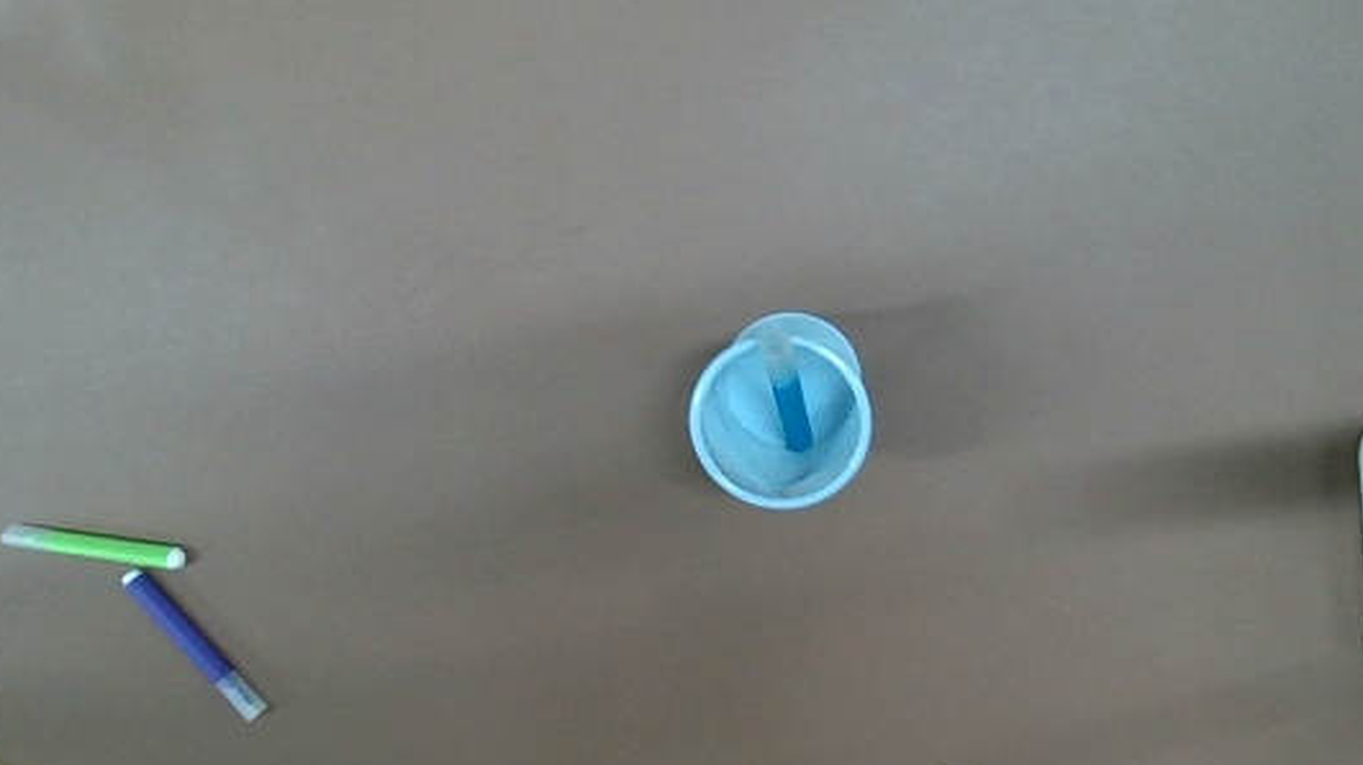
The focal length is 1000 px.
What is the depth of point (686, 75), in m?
0.554
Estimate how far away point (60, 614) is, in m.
0.705
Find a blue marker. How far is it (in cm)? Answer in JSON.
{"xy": [139, 584], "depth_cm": 67.8}
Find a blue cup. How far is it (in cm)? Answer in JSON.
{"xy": [737, 437], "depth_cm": 57.2}
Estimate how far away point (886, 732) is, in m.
0.631
